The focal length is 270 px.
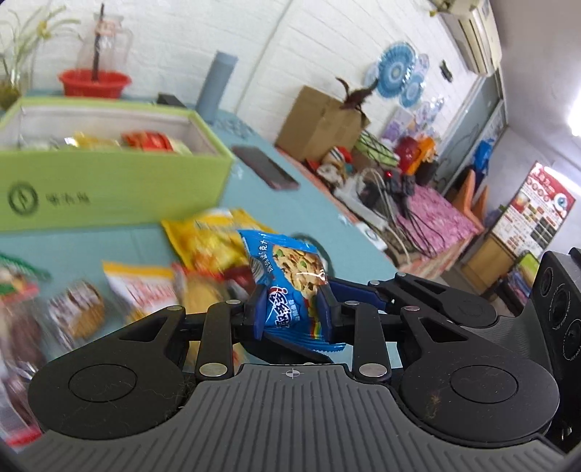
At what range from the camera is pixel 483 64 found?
121.6cm

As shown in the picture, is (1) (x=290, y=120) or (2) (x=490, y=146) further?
(2) (x=490, y=146)

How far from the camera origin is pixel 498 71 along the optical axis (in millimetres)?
1591

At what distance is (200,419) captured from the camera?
0.141ft

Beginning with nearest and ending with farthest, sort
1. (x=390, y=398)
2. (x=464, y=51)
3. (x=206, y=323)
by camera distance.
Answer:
1. (x=390, y=398)
2. (x=206, y=323)
3. (x=464, y=51)

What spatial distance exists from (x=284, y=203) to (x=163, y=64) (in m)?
0.538

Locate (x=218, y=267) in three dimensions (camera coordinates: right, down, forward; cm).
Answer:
(-7.5, 3.9, 25.1)

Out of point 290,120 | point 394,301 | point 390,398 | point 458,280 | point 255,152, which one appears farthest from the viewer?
point 458,280

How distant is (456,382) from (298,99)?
1.006 meters

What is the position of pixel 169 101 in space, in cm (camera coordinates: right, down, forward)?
(-31.2, -30.9, 56.1)

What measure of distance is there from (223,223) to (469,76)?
7.165ft

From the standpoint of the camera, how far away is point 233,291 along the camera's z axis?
24.0 centimetres

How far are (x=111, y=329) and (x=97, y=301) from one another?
28 mm

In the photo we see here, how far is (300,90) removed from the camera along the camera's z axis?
90.6cm

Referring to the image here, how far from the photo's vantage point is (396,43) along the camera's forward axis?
3.167 feet

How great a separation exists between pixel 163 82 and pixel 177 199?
0.556 m

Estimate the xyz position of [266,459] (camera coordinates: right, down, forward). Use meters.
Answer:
(-0.005, 0.042, 0.035)

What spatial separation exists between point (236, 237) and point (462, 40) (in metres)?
1.716

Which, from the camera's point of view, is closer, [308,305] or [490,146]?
[308,305]

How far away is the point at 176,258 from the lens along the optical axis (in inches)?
10.20

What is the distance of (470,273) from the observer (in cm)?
231.5

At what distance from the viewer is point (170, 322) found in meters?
0.080

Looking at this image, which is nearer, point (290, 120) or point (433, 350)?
point (433, 350)
